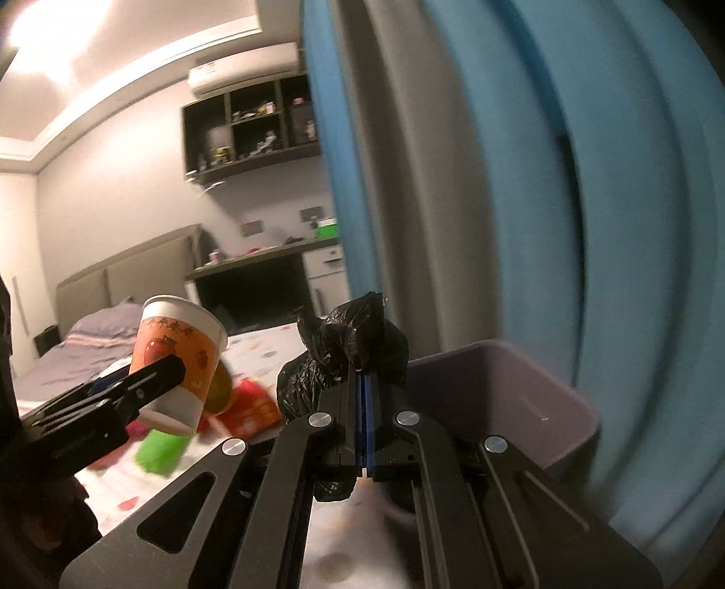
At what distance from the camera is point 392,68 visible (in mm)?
324

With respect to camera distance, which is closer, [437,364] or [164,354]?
[164,354]

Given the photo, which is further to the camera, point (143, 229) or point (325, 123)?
point (143, 229)

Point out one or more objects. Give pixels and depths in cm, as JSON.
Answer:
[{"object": "grey bin", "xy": [512, 390], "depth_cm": 33.7}, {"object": "black plastic bag", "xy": [347, 349], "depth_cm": 11.3}]

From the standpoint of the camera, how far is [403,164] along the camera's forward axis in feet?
1.47

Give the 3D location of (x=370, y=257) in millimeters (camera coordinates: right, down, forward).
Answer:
(19, -92, 642)

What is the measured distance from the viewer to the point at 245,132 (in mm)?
1536

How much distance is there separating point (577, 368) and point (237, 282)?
176.8cm

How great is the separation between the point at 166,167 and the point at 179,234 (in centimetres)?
57.9

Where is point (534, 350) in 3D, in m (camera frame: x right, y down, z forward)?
(0.214, 0.067, 0.296)

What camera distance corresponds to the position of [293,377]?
0.14 m

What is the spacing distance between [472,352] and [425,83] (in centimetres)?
40.0

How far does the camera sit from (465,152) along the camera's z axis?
329mm

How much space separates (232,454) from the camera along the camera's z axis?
0.06m

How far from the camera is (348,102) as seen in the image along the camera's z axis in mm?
509

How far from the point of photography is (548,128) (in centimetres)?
18.6

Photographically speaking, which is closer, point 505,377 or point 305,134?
point 505,377

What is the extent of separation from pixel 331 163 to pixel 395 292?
88.3 cm
